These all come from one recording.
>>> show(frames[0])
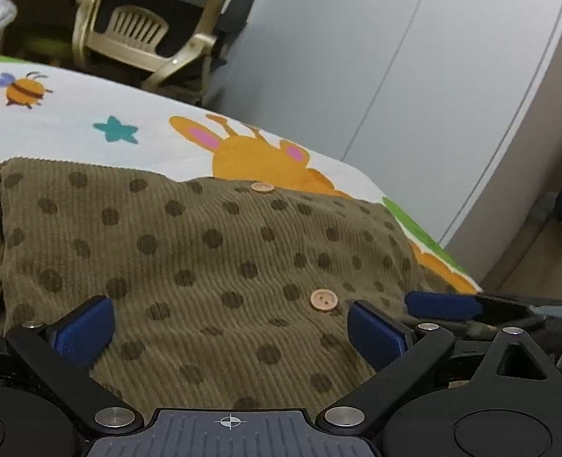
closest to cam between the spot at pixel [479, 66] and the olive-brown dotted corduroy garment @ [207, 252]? The olive-brown dotted corduroy garment @ [207, 252]
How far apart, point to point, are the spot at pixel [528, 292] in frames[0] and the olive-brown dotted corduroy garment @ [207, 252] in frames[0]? 127.8 cm
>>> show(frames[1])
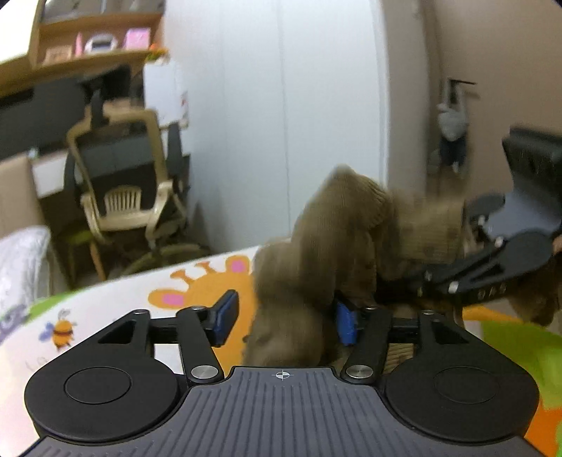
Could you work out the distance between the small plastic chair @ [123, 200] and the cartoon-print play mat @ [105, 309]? 83.6 cm
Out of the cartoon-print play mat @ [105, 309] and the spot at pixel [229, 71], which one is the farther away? The spot at pixel [229, 71]
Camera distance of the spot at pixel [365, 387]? 5.4 cm
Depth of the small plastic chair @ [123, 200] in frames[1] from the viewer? 97.8 cm
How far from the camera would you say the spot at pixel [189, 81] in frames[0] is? 112.9 cm
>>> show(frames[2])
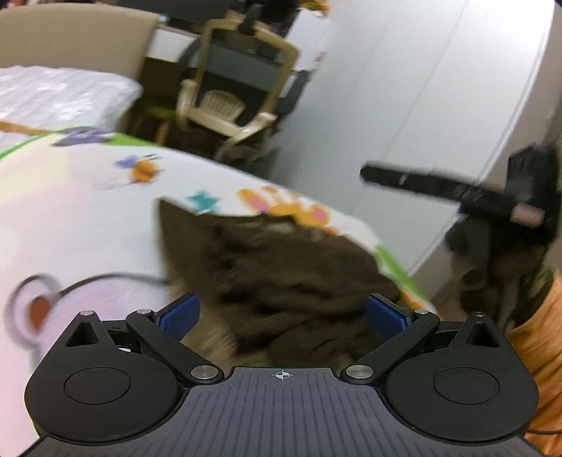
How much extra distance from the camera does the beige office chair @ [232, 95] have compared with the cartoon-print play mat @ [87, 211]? 80.2 cm
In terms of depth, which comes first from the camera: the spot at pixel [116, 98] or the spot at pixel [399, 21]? The spot at pixel [116, 98]
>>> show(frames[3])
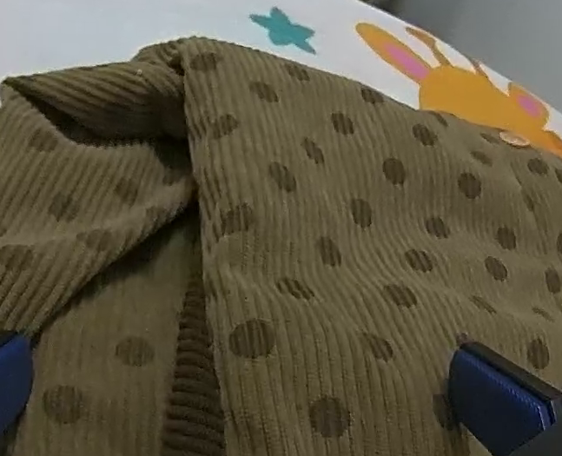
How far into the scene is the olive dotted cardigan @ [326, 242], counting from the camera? 17.8 cm
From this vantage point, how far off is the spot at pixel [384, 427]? 13.3 cm
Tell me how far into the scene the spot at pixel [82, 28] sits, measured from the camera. 28.0 cm
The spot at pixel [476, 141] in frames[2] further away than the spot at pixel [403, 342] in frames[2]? Yes
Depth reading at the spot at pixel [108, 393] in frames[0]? 6.5 cm
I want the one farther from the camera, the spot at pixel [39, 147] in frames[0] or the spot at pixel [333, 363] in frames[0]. The spot at pixel [39, 147] in frames[0]
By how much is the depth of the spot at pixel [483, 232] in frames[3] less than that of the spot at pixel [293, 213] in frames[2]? 21.4 cm
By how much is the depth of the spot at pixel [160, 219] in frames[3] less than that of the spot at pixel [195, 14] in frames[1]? 80.8 cm
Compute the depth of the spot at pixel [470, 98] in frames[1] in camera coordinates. 79.9 cm
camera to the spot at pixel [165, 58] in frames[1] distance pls 127.6 cm
